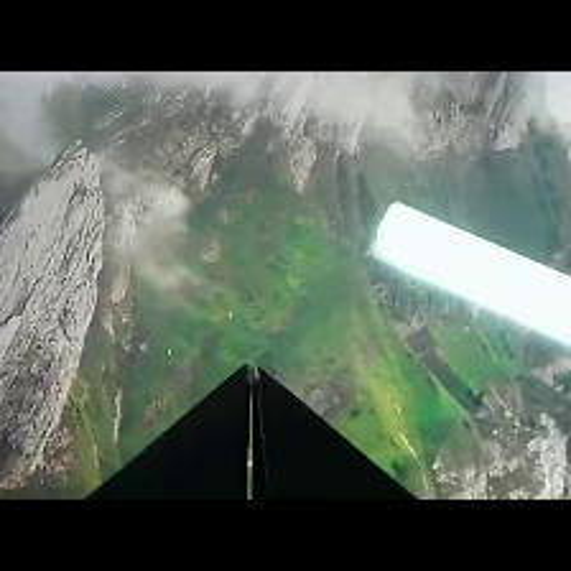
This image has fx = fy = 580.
The picture puts the spot at [457, 105] at a depth of 0.428 m.
The distance from the camera to the spot at [569, 200] is 0.398 m.
The camera is separated from the spot at [518, 141] by 0.416 m.
The distance separating the spot at [457, 105] and the spot at [477, 131] is roughly 0.025 m.
Relative to the camera, the spot at [564, 215] sits at a depth of 0.394 m.
Along the camera's viewing axis, the spot at [523, 131] is 0.417 m out.
The estimated depth of the spot at [477, 131] from the camera is 0.420 m.
